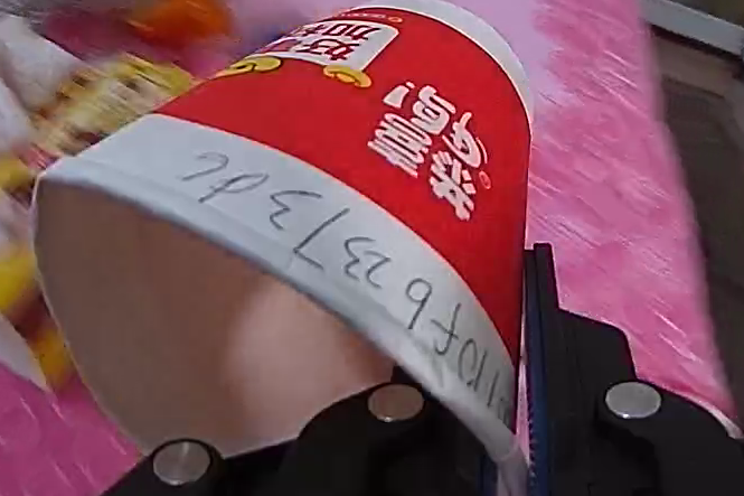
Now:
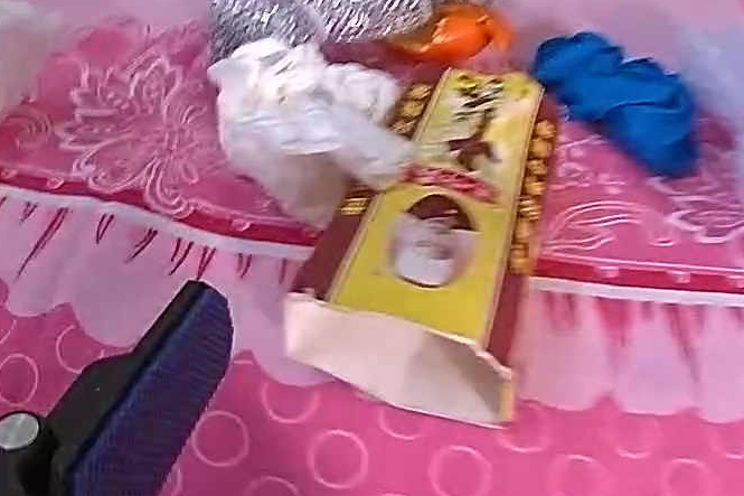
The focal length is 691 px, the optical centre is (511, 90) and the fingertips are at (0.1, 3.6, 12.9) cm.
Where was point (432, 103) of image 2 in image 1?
[93, 88]
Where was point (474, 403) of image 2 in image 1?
[34, 367]
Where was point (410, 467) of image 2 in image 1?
out of view
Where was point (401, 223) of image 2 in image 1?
out of view
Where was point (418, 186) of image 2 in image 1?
[25, 168]
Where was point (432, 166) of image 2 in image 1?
[48, 151]
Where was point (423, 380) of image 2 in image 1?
out of view
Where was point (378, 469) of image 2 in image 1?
out of view
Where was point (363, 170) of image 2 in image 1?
out of view
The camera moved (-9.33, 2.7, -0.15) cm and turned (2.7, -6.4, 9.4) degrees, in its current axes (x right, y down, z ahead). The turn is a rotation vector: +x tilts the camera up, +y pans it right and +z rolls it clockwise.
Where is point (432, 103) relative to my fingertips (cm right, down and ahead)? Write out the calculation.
Match in image 1: (93, 88)
Lens distortion: too large to triangulate
Depth ≈ 21.9 cm
Right of the camera = (x − centre x) × depth ÷ focal length = (432 − 511) × 21.9 ÷ 691 = -2.5 cm
Down from the camera = (y − centre y) × depth ÷ focal length = (103 − 90) × 21.9 ÷ 691 = 0.4 cm
Offset = (right, down, depth) − fingertips = (-2.5, 0.4, 21.9) − (0.1, 3.6, 12.9) = (-2.6, -3.2, 9.0) cm
If I closed now, would that point be between the fingertips? no
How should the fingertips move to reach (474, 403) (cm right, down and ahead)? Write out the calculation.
Match in image 1: (34, 367)
Lens distortion: too large to triangulate
Depth ≈ 15.8 cm
Right of the camera ≈ -0.9 cm
Down from the camera ≈ 7.7 cm
Offset = (right, down, depth) − fingertips = (-0.9, 7.7, 15.8) − (0.1, 3.6, 12.9) = (-1.0, 4.1, 2.9) cm
If I closed now, would that point be between the fingertips? no
